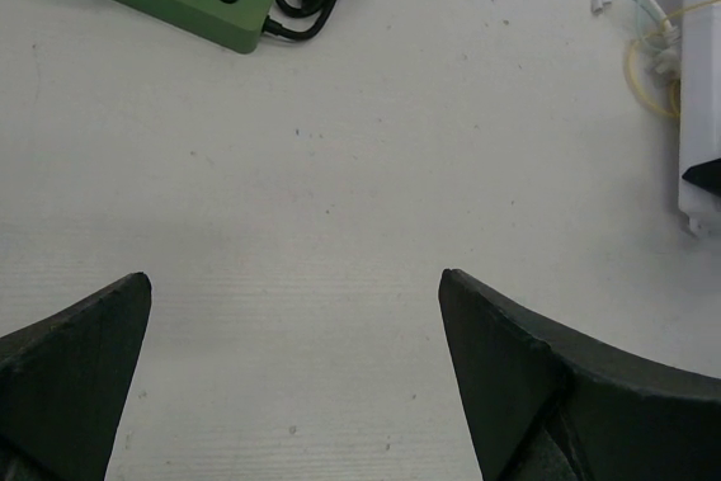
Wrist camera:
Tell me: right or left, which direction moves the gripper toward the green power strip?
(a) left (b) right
(a)

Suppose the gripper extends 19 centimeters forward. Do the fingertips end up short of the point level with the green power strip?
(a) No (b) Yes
(b)

